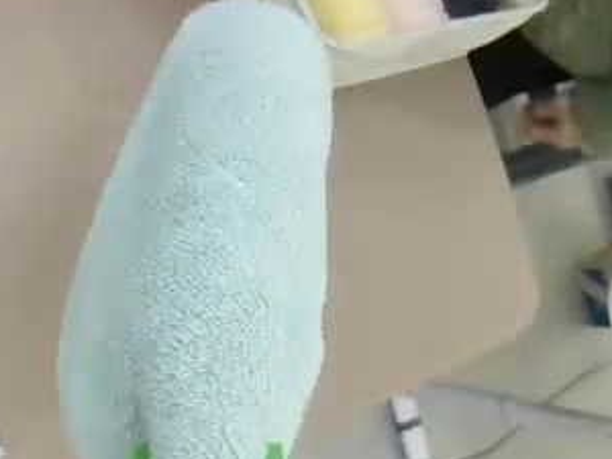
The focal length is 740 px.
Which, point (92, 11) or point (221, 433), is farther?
point (92, 11)

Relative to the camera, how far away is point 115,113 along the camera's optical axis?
649 millimetres

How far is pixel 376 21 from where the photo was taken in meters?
0.666

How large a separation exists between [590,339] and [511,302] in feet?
4.607

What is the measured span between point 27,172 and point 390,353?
1.300 ft

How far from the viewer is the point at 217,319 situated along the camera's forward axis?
0.143 metres

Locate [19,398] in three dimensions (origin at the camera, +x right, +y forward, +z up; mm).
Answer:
(-247, 597, -146)

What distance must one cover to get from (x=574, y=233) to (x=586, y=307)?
214 mm

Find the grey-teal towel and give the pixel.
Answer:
(198, 256)

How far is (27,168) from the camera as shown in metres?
0.614

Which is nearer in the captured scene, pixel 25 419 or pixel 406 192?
pixel 25 419

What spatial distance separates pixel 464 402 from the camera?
1.502m

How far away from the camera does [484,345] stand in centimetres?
79.6

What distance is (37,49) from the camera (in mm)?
625

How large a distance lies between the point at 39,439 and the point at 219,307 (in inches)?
20.94

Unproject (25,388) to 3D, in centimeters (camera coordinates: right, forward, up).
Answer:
(-24.2, 60.0, -13.7)

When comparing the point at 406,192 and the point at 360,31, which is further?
the point at 406,192

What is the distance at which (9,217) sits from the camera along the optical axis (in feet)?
1.984
